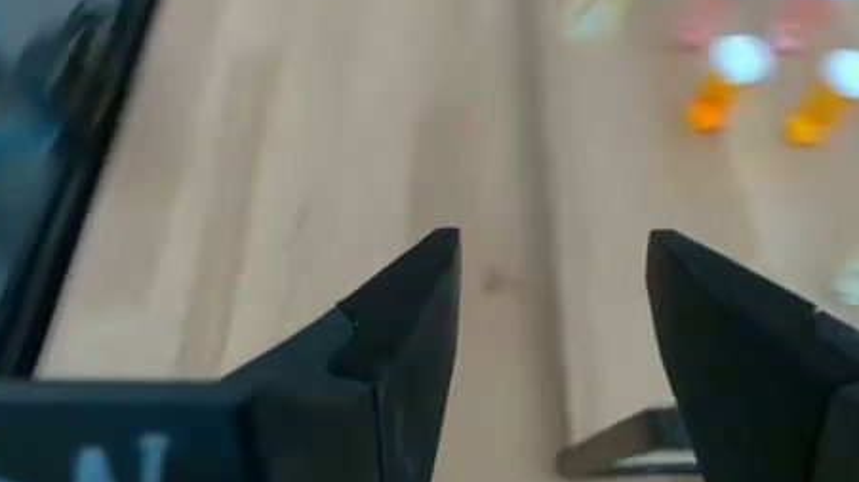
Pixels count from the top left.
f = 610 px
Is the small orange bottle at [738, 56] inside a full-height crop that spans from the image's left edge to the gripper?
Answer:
No
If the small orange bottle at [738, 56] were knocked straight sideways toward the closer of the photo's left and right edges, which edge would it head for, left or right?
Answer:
Right
